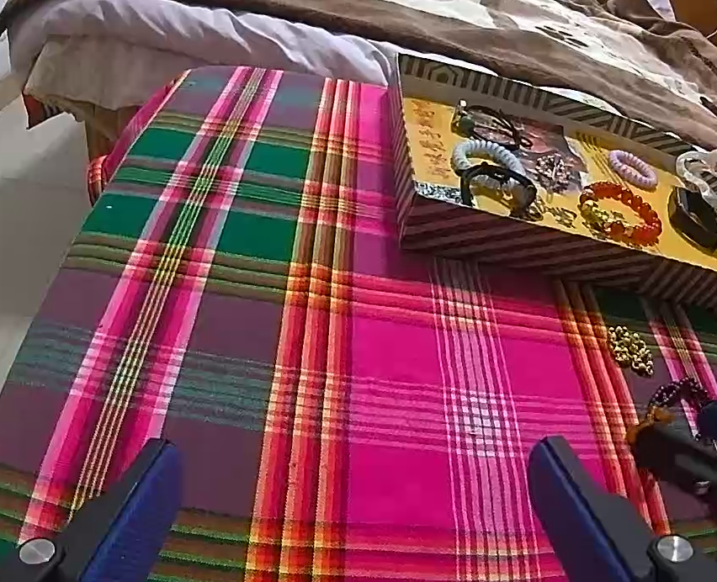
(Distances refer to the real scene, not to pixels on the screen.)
Can you measure pixel (296, 537) to pixel (438, 175)? A rough figure will do.
=> roughly 25 centimetres
Give the depth of pixel (204, 16) relative to the camera. A rough figure will do.
=> Close to 61 centimetres.
Which lies at the greater depth: pixel (190, 60) or pixel (484, 346)?
=> The farther one is pixel (190, 60).
Which of pixel (482, 377) and pixel (438, 175) is at the greater distance from the camera?
=> Farther: pixel (438, 175)
